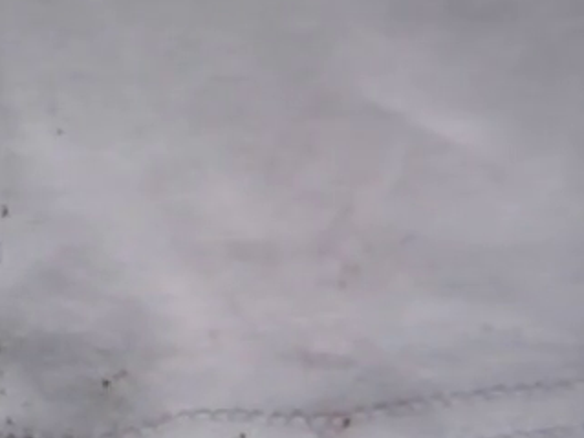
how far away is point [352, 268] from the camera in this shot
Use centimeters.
11.5

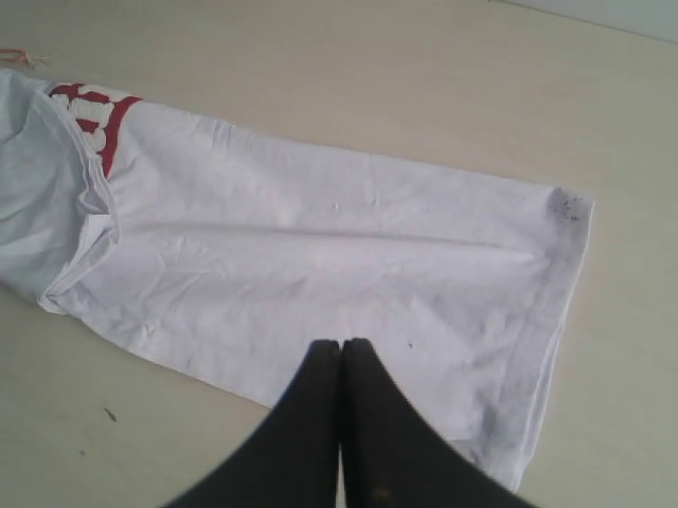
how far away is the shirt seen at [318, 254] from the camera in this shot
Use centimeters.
42.3

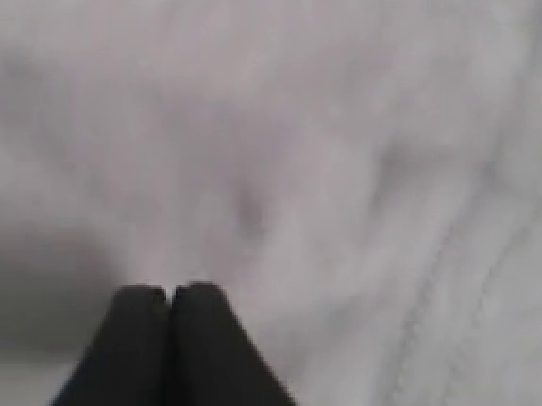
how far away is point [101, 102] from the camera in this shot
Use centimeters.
13.0

